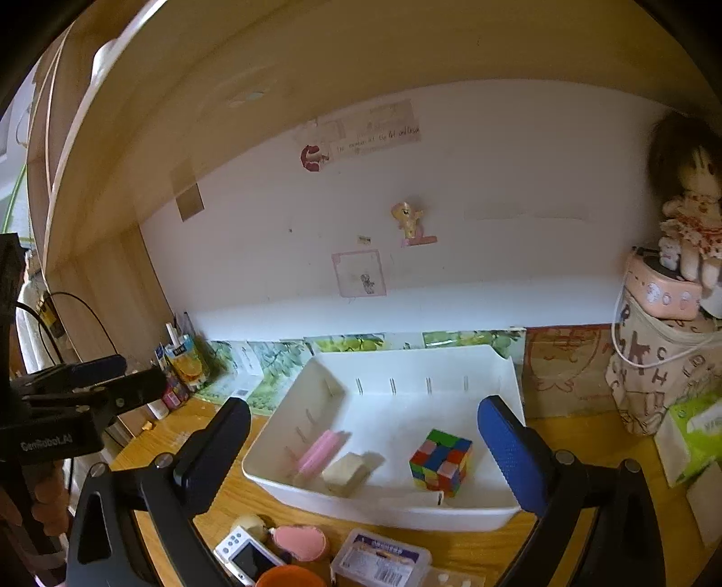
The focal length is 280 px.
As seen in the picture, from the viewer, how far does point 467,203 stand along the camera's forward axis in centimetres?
30.4

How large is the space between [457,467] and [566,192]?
0.345 m

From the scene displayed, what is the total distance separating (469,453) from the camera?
0.269 m

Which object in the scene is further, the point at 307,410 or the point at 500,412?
the point at 307,410

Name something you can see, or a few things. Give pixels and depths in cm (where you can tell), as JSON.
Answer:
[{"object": "clear plastic case", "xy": [381, 560]}, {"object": "colour cube", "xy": [440, 461], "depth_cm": 26.2}, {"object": "white bin", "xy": [393, 515], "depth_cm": 21.6}, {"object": "cream block", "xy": [345, 472], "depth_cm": 30.9}, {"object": "green tissue pack", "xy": [695, 429]}]

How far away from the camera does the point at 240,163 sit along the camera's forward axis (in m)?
0.360

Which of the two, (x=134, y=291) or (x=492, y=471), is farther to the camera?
(x=134, y=291)

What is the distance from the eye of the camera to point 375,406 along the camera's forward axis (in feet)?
1.434

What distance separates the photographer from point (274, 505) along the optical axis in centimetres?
30.2

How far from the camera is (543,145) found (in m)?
0.232

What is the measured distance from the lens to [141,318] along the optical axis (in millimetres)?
522

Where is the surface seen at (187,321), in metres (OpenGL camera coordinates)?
(-0.449, -0.004, -0.597)

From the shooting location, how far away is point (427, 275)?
367 millimetres

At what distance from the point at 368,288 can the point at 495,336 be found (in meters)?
0.198

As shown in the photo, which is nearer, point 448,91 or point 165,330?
point 448,91

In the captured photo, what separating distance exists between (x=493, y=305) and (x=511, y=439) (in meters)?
0.310

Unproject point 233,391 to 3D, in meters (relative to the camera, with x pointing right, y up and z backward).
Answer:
(-0.297, -0.161, -0.564)

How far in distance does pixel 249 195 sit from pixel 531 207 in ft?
1.338
